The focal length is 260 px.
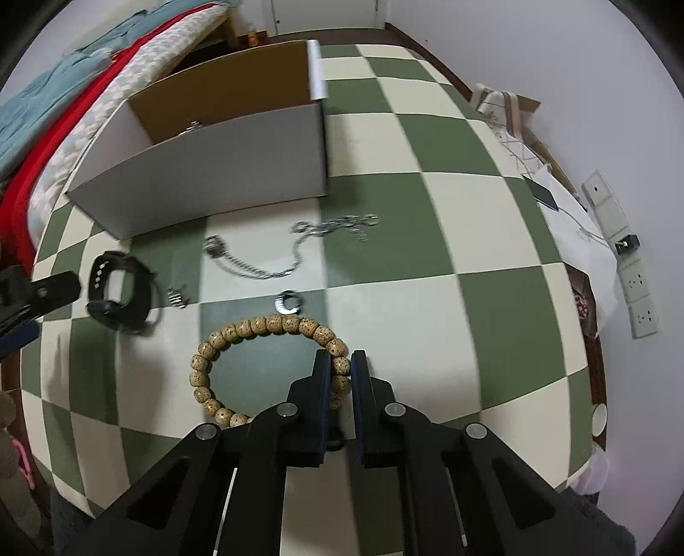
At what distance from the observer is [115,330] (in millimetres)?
131

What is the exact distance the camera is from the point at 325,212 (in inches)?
6.10

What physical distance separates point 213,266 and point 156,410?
9.6 cm

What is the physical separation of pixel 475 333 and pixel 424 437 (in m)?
0.087

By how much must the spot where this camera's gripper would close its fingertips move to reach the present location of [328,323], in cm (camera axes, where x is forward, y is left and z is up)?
(0.4, 0.7, 2.0)

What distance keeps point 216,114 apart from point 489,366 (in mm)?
284

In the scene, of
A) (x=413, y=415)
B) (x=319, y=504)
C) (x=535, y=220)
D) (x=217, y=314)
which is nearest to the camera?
(x=413, y=415)

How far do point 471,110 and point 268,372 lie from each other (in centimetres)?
29.6

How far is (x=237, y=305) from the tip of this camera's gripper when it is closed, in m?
0.064

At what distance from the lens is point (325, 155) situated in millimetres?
128

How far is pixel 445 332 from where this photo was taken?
0.131 m

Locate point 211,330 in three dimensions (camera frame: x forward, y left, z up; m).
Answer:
(0.132, 0.070, -0.022)

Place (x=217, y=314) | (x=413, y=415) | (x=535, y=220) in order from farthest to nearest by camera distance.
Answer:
(x=535, y=220), (x=217, y=314), (x=413, y=415)

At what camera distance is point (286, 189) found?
0.148m

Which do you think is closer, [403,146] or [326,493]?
[326,493]

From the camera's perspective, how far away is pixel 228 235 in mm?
152

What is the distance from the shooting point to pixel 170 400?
11.9 centimetres

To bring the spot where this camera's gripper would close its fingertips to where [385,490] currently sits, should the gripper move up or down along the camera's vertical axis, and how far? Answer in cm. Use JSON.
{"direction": "down", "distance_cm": 6.5}

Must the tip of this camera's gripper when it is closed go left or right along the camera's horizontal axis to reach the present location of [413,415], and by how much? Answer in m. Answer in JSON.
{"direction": "right", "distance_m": 0.021}

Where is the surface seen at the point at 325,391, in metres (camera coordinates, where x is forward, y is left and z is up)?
(0.088, 0.005, -0.035)

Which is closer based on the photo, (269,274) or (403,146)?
(269,274)

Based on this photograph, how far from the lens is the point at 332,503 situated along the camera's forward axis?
0.103 meters

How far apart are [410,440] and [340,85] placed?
290 millimetres

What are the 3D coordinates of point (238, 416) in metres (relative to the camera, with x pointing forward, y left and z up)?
(0.115, 0.051, -0.063)

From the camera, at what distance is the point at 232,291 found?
14.0 centimetres

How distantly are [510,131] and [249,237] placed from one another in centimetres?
77.5

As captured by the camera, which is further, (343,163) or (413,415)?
(343,163)
